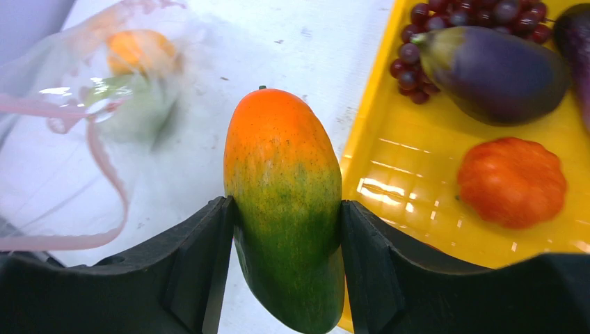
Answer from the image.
Q: Tell me the distance between the camera and the orange-green mango @ (282,160). Answer in mm. Digits only.
A: 125
Q: At what distance from the camera does the point at (526,35) appear? Answer in mm. Digits only.
A: 273
Q: Check: the point at (181,255) nearer than 150 millimetres to camera? (yes/no)
A: Yes
Q: Assess if the point at (530,96) is at a larger distance from the camera than the point at (181,136). (yes/no)
A: No
